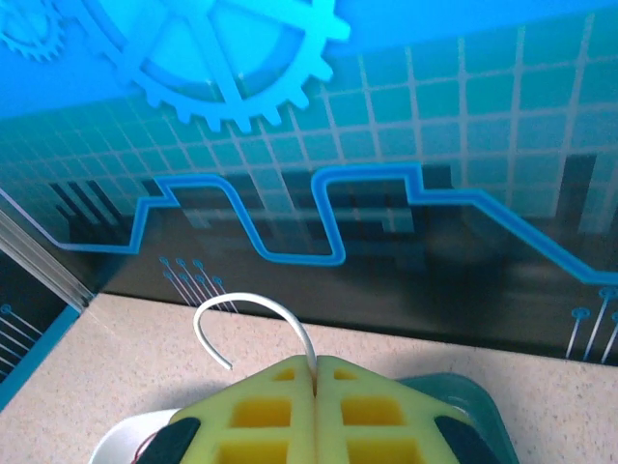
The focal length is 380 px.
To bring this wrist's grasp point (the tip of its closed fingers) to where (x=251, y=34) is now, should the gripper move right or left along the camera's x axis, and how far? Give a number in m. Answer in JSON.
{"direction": "left", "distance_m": 0.050}

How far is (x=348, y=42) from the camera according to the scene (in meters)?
0.293

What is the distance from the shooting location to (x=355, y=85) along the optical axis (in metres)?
0.316

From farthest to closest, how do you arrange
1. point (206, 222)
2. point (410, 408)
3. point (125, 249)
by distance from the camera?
point (125, 249)
point (206, 222)
point (410, 408)

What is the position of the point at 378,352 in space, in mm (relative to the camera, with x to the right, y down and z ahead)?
(98, 168, 545)

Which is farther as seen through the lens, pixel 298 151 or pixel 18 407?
pixel 18 407

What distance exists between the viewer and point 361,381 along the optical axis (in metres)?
0.076

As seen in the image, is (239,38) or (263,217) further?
(263,217)

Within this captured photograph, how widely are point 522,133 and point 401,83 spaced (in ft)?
0.343

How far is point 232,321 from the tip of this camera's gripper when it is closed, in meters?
0.599

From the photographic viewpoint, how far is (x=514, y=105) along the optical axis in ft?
0.936

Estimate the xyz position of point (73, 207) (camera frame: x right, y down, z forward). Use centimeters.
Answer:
(-38.5, -4.6, 60.9)

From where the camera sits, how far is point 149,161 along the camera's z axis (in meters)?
0.470

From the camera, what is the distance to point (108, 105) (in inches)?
16.69

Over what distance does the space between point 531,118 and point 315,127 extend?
0.590 feet

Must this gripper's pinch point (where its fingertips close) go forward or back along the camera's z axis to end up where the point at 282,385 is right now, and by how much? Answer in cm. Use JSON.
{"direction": "back", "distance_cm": 1.8}

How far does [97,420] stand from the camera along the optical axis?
1.961ft

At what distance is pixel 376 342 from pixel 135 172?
0.410m

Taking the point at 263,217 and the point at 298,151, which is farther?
the point at 263,217

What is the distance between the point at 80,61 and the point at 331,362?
0.446 meters

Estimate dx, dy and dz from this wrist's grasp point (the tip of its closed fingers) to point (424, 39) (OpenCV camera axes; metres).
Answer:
(0.082, -0.178, 0.180)

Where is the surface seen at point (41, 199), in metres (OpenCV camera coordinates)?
(-0.451, -0.061, 0.627)

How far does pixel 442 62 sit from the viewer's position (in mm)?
280

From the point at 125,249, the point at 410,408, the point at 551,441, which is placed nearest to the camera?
the point at 410,408

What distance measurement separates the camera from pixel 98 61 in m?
0.384

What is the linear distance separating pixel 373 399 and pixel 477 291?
0.417m

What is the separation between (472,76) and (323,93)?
4.78 inches
